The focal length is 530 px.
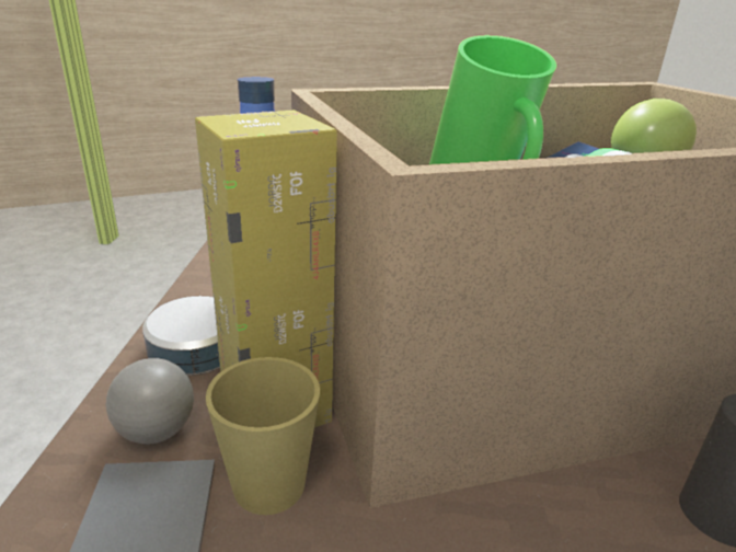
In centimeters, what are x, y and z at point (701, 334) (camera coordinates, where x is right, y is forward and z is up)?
(21.7, 36.1, -3.8)

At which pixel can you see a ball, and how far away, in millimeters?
(149,401), 349 millimeters

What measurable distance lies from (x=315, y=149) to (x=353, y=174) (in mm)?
27

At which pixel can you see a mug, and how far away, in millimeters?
(494, 102), 371 millimeters

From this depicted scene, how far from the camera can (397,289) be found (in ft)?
0.889

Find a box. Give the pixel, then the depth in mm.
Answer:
[272, 239], 316 mm

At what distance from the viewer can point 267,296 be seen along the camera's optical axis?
1.088ft

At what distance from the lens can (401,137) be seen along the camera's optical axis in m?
0.498

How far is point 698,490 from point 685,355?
84mm

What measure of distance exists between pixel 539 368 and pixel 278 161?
19.9 centimetres

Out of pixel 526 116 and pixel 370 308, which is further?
pixel 526 116

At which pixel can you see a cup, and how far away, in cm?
(264, 451), 29.7 cm

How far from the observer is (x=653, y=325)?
34.2 cm

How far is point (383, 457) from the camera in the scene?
1.066 ft

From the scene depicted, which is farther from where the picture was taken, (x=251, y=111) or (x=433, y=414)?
(x=251, y=111)

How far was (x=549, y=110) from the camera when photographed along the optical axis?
0.532 meters

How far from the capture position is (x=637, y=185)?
0.287 meters

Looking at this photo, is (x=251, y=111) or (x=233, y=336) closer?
(x=233, y=336)

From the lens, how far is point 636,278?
0.319 metres

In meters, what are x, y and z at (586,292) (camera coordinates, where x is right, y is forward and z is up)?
(0.124, 0.312, -0.010)

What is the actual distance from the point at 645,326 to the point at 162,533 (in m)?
0.320
